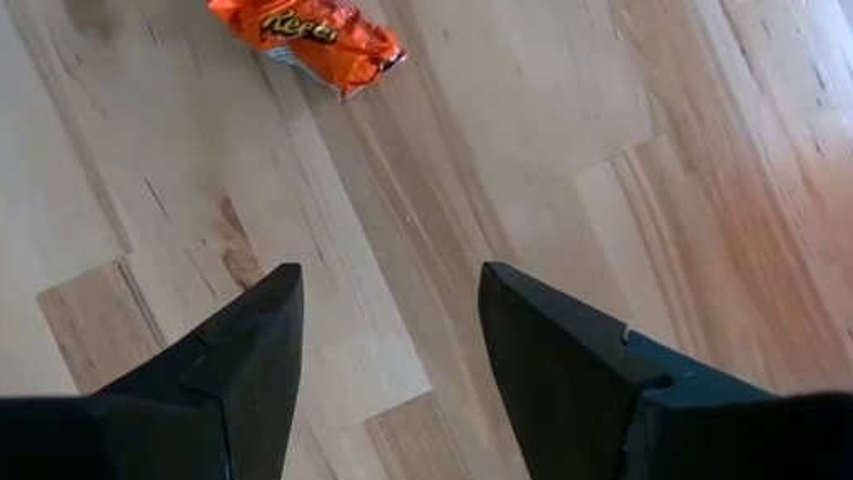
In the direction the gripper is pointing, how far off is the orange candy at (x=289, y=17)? 11.6 centimeters or so.
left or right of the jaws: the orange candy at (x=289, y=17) That's left.
